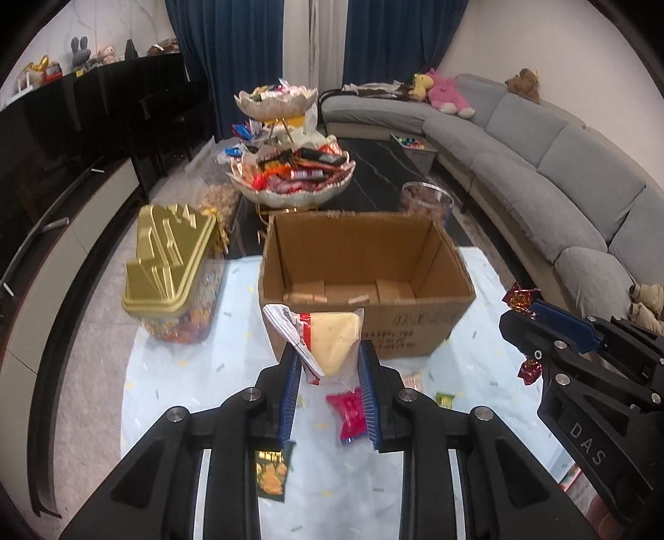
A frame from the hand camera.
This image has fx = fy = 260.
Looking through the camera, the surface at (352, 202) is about 24.9 inches away.
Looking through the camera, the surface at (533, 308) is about 4.7 inches away.
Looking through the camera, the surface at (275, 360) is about 13.9 inches away.
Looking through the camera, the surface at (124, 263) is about 40.8 inches away.
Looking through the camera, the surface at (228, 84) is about 69.0 inches away.
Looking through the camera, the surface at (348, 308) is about 9.4 inches away.
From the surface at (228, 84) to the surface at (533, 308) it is 107.2 inches.
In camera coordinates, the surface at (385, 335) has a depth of 11.4 inches.
